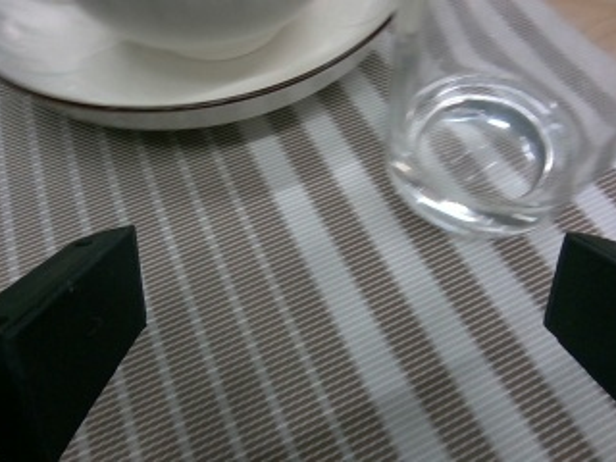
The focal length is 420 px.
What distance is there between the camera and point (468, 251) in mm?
134

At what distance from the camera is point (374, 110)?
16.4 cm

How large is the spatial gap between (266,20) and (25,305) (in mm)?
114

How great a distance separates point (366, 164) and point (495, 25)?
97 mm

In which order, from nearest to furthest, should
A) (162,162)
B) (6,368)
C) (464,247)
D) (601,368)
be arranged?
1. (6,368)
2. (601,368)
3. (464,247)
4. (162,162)

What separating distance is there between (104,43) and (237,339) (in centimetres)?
14.1

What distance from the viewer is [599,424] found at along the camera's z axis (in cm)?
10.9

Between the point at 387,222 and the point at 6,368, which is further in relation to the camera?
the point at 387,222

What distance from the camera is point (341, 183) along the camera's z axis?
14.9cm

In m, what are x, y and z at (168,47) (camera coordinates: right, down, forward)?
(-0.047, -0.062, 0.139)

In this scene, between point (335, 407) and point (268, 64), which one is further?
point (268, 64)

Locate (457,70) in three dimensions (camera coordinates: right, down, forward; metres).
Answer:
(0.062, -0.066, 0.172)

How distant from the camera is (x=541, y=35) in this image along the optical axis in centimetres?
18.0

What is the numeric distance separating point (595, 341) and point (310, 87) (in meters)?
0.105

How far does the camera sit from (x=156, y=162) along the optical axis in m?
0.157

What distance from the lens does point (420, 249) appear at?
0.443 ft

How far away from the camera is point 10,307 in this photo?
6.0 centimetres

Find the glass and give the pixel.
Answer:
[484,145]
